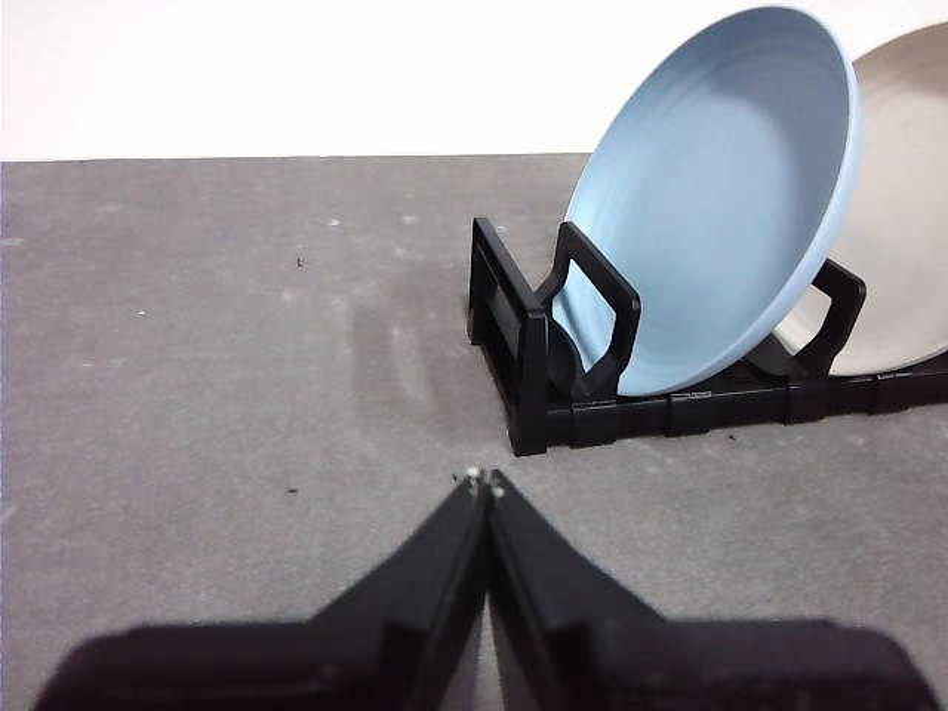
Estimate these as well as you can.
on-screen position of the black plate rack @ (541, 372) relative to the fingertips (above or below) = above
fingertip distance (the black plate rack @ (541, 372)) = 17.4 cm
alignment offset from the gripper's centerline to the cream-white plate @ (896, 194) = right 23.1 cm, up 2.4 cm
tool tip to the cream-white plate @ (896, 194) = 35.8 cm
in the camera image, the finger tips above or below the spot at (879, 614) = above
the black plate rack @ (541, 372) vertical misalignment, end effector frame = down 4.2 cm
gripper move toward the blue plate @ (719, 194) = right 12.0 cm, up 2.8 cm, forward 23.8 cm
